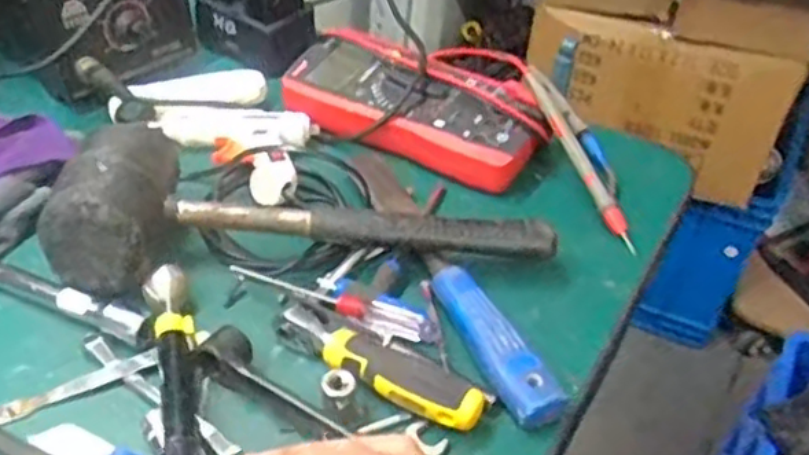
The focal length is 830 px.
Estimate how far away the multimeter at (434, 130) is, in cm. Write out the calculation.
Edges: (296, 60), (536, 152)
Physical size ≈ 18.6 cm
Size in the image = √((536 − 296)² + (152 − 60)²) = 257 px
Depth = focal length × physical size / size in the image = 830 × 18.6 / 257 = 60.1 cm
